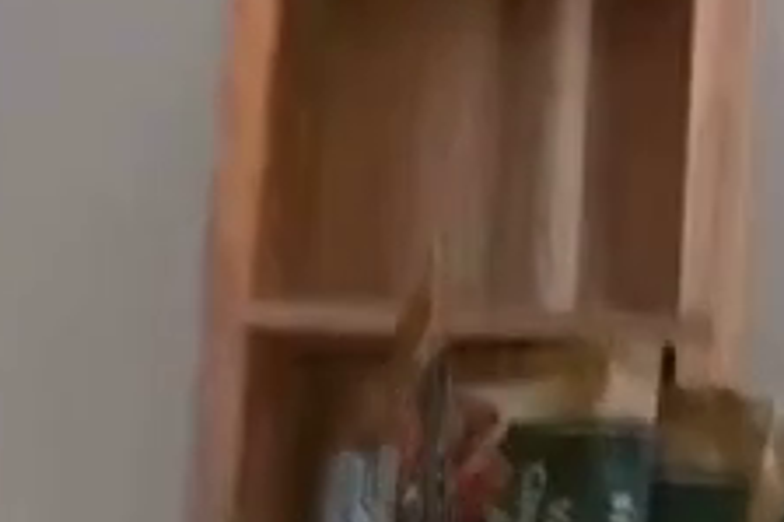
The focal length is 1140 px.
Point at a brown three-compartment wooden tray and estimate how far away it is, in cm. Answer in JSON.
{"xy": [491, 33], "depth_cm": 21.0}
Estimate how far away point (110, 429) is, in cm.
22.8
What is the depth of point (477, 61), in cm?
21.1
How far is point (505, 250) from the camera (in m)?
0.21
